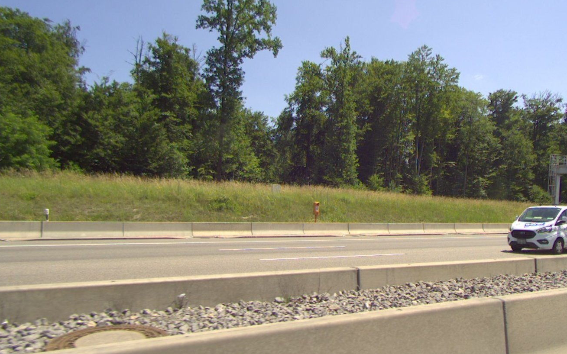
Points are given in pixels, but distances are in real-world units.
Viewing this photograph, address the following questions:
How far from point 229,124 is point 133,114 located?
9.93 metres

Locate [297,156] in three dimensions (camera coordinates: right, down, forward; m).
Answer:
(2.64, -3.50, 76.48)

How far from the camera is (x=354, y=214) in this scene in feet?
112

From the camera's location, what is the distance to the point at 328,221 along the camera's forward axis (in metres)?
27.9

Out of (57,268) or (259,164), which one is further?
(259,164)

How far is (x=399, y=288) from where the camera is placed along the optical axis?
16.2 ft

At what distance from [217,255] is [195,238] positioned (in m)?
7.13

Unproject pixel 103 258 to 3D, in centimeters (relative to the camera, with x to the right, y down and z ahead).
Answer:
(-504, 221, 1218)

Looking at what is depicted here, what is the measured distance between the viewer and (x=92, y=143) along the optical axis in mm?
40941

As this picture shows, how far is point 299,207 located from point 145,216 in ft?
38.6

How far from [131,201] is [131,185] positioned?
82.0 inches

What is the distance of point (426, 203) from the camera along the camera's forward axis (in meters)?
41.5

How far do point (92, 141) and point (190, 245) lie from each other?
89.9 feet

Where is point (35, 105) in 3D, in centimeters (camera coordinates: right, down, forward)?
(-2302, -628, 4184)

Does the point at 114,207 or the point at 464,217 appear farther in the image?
the point at 464,217

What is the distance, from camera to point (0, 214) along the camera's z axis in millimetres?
23062

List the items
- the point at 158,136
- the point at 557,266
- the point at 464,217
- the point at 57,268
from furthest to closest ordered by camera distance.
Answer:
1. the point at 158,136
2. the point at 464,217
3. the point at 57,268
4. the point at 557,266

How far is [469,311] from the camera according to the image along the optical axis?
3.05m

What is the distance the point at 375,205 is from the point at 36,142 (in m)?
27.9

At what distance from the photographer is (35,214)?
23.9 meters

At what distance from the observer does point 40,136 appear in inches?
1393

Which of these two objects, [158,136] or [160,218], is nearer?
[160,218]

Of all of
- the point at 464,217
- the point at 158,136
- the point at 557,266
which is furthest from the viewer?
the point at 158,136
